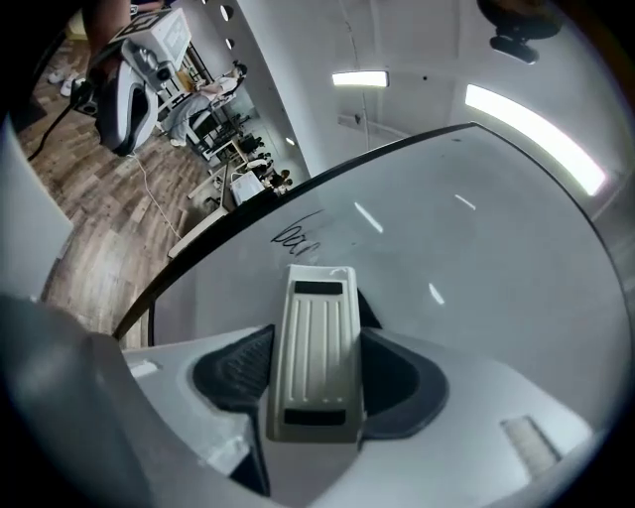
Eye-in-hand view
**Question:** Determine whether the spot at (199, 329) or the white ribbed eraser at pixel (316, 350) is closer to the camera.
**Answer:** white ribbed eraser at pixel (316, 350)

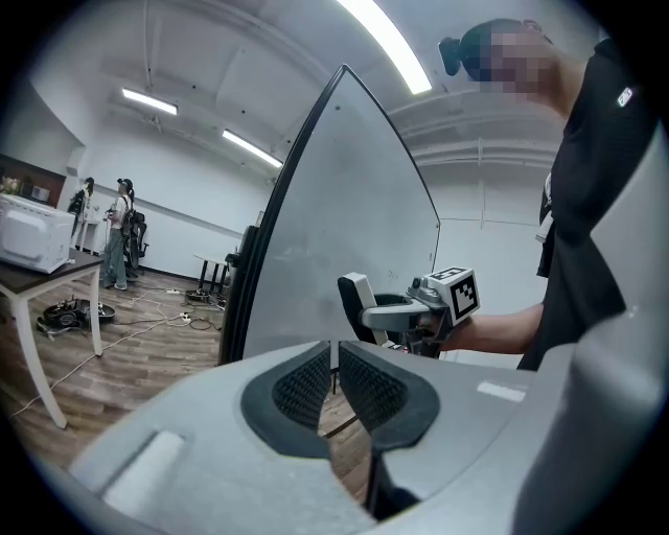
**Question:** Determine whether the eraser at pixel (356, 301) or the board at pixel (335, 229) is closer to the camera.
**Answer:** eraser

